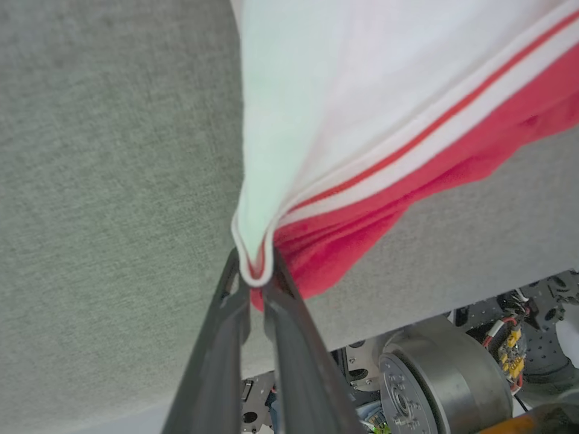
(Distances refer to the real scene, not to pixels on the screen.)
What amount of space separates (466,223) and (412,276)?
0.04 meters

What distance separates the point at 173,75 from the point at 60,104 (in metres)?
0.04

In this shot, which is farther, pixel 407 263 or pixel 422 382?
pixel 422 382

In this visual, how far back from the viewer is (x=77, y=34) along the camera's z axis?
0.08 metres

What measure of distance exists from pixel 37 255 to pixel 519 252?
0.24 m

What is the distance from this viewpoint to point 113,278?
0.403 ft

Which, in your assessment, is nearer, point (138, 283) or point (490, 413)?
point (138, 283)

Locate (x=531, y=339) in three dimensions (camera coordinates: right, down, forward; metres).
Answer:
(0.453, 0.231, 0.592)

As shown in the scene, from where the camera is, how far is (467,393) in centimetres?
31.7

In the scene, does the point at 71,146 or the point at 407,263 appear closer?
the point at 71,146

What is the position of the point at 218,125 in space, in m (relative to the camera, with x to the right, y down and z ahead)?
(-0.026, -0.034, 0.104)

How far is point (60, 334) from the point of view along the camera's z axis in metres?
0.13

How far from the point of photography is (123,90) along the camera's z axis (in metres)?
0.09

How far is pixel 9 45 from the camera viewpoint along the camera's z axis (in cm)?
8.0

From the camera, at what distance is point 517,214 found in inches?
6.48

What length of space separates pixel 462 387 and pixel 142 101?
385 mm

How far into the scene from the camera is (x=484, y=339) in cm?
49.9

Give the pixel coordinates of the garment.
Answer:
(415, 90)
